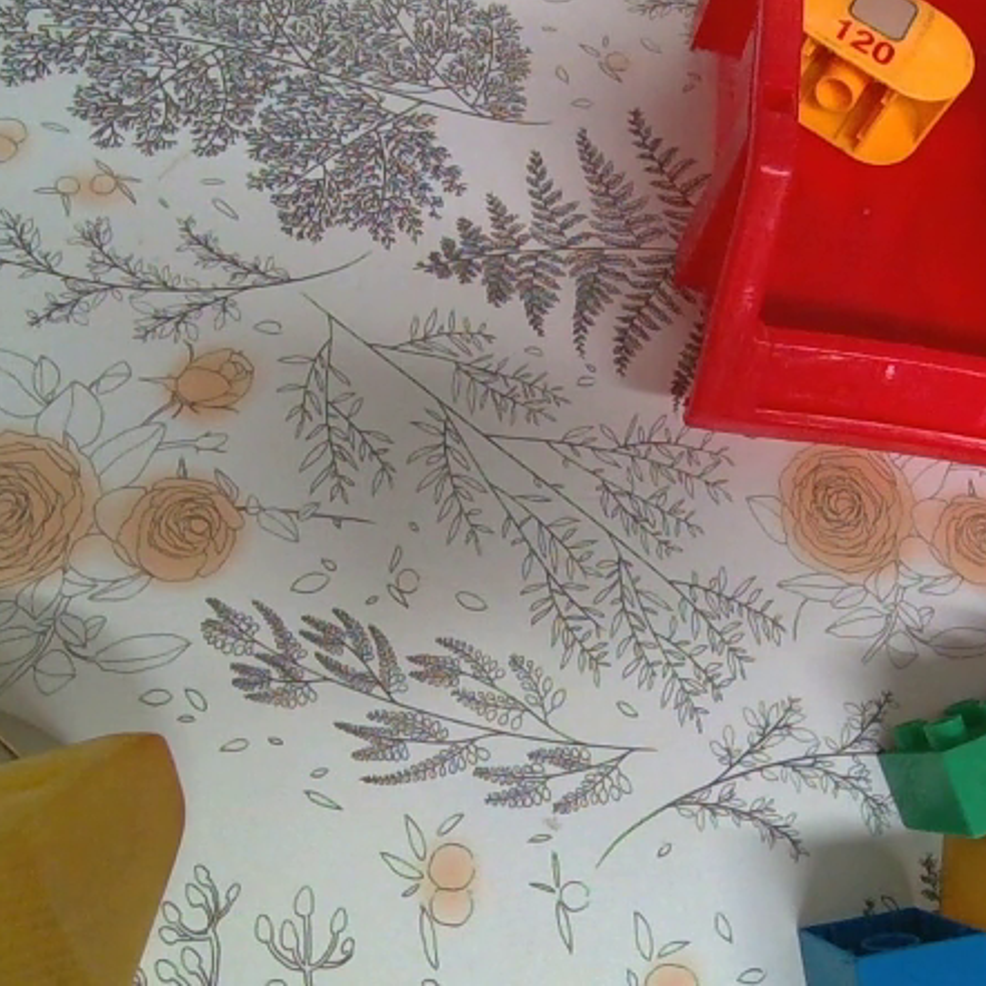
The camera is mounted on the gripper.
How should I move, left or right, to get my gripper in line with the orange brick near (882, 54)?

Right.

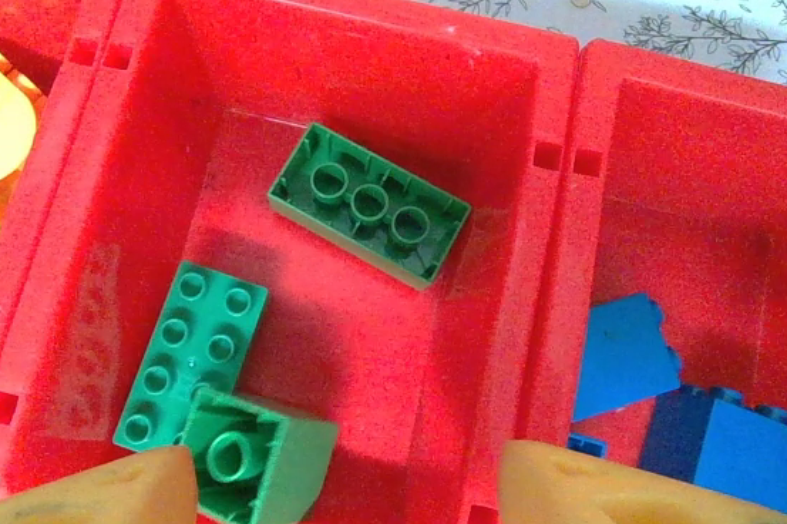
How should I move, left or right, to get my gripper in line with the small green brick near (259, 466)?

Left.

